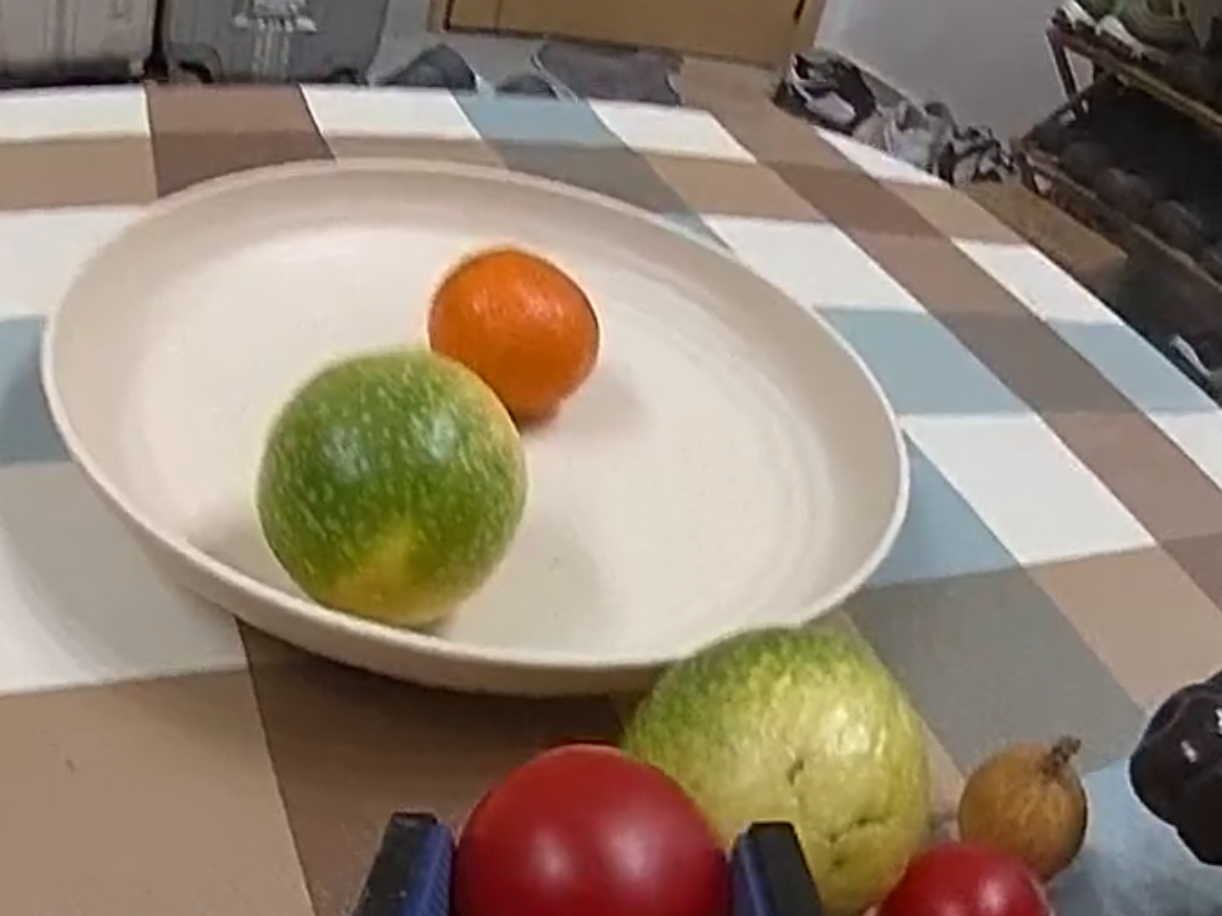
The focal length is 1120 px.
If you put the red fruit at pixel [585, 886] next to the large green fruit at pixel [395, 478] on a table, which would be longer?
The large green fruit.

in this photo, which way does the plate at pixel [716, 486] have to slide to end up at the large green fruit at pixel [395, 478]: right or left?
Left.

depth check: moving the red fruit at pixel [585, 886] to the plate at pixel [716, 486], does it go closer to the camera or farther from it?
Farther.

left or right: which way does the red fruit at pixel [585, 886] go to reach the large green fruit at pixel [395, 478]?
Left.

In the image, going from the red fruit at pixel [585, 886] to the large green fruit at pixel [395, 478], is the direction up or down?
Up.

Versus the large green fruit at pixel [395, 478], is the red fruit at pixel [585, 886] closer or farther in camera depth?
Closer.

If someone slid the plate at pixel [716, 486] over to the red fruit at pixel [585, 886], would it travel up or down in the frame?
Down.

